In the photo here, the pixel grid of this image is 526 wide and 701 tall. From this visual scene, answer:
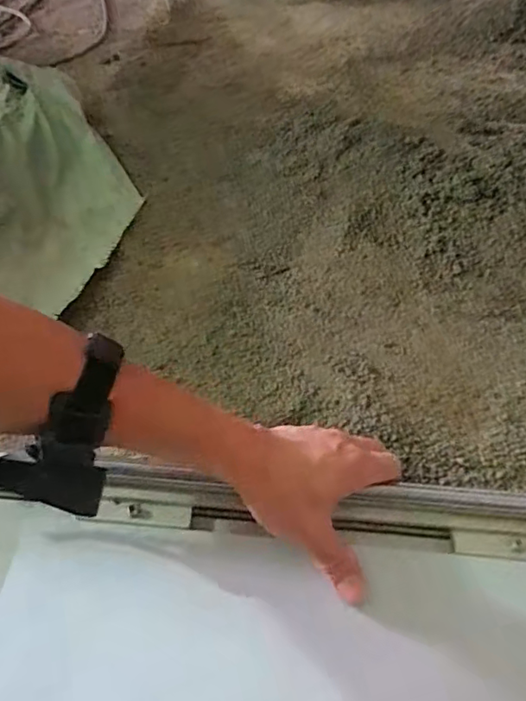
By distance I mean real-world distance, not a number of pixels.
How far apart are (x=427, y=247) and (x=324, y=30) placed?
0.839 m

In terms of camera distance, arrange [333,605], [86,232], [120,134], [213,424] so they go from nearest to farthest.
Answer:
[213,424] → [333,605] → [86,232] → [120,134]

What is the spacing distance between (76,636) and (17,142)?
0.628m

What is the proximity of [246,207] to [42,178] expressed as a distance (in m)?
0.298

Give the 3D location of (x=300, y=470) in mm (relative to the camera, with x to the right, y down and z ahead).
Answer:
(24, 79, 392)

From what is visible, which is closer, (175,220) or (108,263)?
(108,263)

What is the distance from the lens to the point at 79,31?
1094 mm

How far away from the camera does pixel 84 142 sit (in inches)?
31.17

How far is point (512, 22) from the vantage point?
1.154m

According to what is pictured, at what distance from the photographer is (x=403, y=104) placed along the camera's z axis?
3.188 ft

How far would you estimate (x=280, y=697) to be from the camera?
1.269ft

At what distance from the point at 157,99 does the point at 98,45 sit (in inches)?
9.74

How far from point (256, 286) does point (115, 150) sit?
1.217 ft

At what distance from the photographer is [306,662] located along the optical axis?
0.397 metres

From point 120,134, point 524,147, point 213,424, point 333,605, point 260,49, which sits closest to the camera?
point 213,424

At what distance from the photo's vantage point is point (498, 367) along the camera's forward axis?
1.871 ft

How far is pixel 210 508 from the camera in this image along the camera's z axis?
0.450m

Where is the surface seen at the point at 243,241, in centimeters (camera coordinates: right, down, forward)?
(-2.8, -15.9, 74.4)

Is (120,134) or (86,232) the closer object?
(86,232)

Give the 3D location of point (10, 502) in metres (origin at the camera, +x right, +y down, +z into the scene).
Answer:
(-0.207, 0.120, 0.452)

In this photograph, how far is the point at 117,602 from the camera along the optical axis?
413 mm

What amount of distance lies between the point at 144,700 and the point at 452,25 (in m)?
1.388

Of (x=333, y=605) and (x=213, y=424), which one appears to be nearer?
(x=213, y=424)
